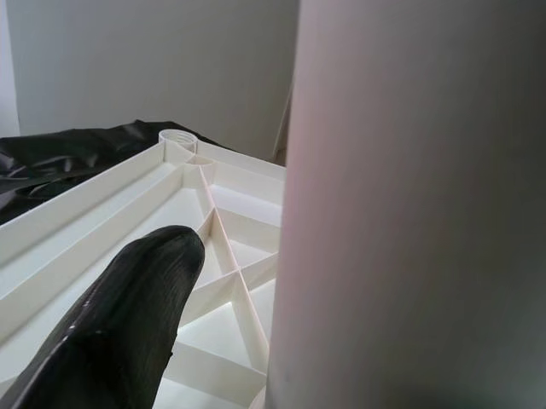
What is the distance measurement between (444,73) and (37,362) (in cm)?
7.3

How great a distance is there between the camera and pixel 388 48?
4.3 centimetres

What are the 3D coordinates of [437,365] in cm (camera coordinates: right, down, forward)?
(2.6, 2.7, 5.5)

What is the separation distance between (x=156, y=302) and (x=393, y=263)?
0.159 feet

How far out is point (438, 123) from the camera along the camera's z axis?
4.2 centimetres

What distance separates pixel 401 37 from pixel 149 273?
2.43 inches

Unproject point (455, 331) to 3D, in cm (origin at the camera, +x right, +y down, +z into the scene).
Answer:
(2.7, 2.0, 5.1)

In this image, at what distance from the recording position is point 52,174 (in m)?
0.419

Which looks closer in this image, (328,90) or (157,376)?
(328,90)

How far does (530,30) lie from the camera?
36 mm

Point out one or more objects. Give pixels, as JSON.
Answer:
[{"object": "tabletop", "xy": [129, 213]}]

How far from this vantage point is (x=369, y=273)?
2.03 inches

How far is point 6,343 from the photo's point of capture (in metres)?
0.187

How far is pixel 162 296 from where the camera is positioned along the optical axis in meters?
0.073

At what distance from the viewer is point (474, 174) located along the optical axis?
0.139 feet

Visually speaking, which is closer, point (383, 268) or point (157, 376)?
point (383, 268)
